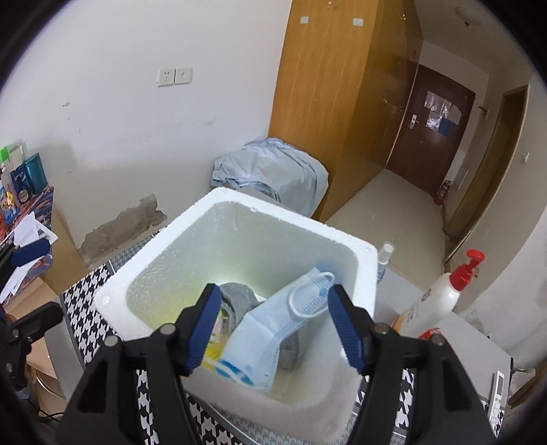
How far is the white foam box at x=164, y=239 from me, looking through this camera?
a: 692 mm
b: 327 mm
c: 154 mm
c: 154 mm
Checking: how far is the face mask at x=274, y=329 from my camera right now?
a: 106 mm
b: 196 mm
b: 196 mm
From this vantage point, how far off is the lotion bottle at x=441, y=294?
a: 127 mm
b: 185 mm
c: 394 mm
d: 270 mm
b: 185 mm
